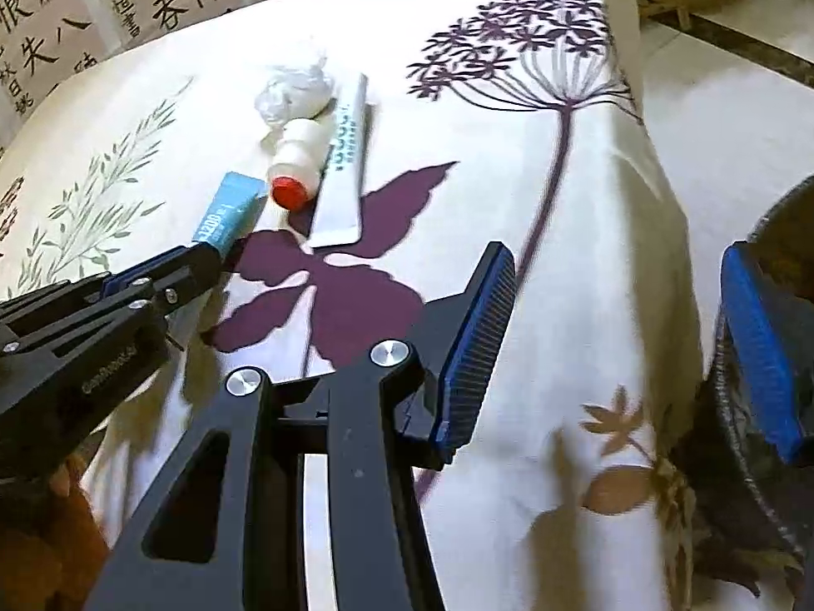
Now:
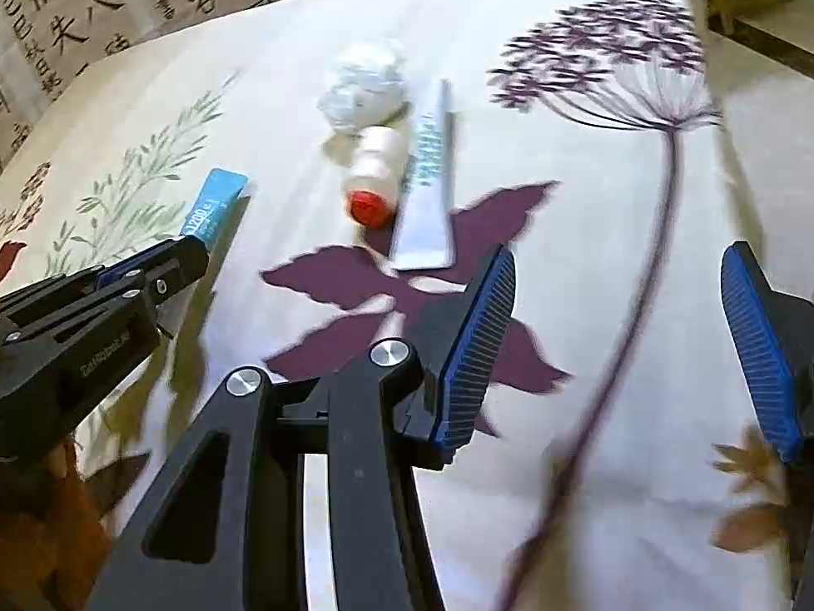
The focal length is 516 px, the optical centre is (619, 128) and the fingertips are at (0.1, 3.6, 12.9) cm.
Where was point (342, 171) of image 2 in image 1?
[270, 161]
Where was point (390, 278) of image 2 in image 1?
[308, 255]
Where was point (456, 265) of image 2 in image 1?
[363, 240]
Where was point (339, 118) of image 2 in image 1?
[272, 115]
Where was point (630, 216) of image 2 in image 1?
[520, 190]
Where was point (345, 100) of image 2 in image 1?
[276, 97]
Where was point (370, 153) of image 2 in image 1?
[292, 143]
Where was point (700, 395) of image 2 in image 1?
[571, 358]
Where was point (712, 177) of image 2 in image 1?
[600, 151]
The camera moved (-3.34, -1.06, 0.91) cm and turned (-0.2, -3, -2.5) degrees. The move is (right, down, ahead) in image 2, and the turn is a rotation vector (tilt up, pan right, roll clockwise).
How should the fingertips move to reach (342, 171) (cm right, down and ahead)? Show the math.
In image 1: (270, 161)
Lens distortion: too large to triangulate
Estimated depth ~ 22.2 cm
Right of the camera ~ -13.4 cm
Down from the camera ~ 2.1 cm
From the fingertips = (right, down, depth) - fingertips = (-13.4, 2.1, 22.2) - (0.1, 3.6, 12.9) = (-13.5, -1.5, 9.3) cm
Is that point where the fingertips would close? no
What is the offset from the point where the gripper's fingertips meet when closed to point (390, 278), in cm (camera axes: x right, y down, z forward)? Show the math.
In image 1: (308, 255)
Lens distortion: too large to triangulate
Estimated depth ~ 17.5 cm
Right of the camera ~ -8.7 cm
Down from the camera ~ 5.7 cm
From the fingertips = (right, down, depth) - fingertips = (-8.7, 5.7, 17.5) - (0.1, 3.6, 12.9) = (-8.8, 2.1, 4.6) cm
Is that point where the fingertips would close? no
